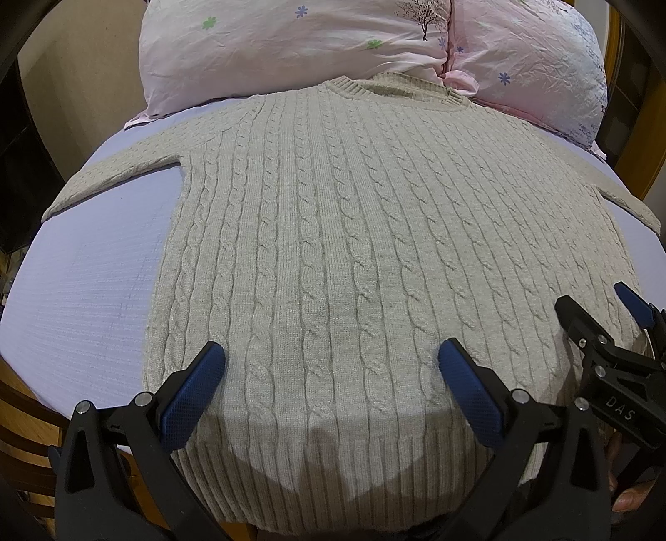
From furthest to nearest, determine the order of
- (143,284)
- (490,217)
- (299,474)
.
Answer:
(490,217)
(143,284)
(299,474)

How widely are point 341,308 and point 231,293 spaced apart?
5.7 cm

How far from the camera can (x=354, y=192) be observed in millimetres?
167

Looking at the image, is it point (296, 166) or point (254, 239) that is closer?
point (254, 239)

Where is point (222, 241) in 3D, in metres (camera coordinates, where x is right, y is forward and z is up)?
(-0.065, 0.142, 0.019)

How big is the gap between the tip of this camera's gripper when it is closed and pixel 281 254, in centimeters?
5.4

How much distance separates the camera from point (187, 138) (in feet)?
0.770

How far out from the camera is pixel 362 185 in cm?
17.2

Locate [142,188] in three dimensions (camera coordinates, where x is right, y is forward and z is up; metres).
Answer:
(-0.186, 0.192, 0.084)

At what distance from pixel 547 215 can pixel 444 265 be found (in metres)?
0.141

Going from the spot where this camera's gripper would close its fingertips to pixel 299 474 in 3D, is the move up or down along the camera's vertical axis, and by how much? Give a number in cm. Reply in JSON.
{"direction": "down", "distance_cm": 4.7}

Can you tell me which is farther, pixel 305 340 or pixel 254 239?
pixel 254 239

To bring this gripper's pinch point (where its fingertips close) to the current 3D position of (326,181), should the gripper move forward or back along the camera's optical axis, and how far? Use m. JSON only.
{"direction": "forward", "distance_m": 0.043}

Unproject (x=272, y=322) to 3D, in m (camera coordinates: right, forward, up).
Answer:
(-0.028, 0.117, -0.023)

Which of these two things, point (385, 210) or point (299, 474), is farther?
point (385, 210)

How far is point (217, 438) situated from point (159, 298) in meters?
0.079

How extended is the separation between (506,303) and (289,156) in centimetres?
18.9

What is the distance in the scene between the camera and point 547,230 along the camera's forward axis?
6.11 inches

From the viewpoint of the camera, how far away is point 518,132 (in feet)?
0.874

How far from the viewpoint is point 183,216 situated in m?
0.152

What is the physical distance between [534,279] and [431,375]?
10.1 cm

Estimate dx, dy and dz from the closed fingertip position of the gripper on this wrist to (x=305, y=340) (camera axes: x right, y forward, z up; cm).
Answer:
(-1.2, -1.8, 0.5)

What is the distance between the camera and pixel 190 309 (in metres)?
0.117

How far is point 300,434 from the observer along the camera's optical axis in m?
0.090

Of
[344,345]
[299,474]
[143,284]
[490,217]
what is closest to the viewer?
[299,474]

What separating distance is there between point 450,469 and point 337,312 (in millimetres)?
92

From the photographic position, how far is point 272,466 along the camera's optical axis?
0.268 feet
